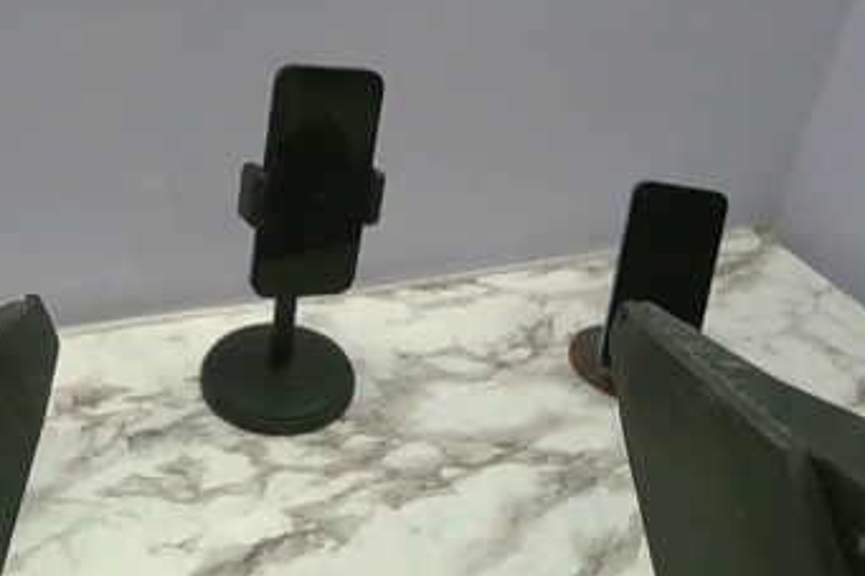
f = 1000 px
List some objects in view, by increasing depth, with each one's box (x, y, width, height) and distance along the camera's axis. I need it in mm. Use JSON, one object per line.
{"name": "black smartphone", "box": [251, 66, 132, 231], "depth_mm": 596}
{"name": "black phone stand", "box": [200, 162, 186, 274], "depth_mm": 712}
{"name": "black smartphone", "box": [599, 183, 129, 185], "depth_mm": 723}
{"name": "round brown stand", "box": [568, 325, 46, 71], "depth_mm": 811}

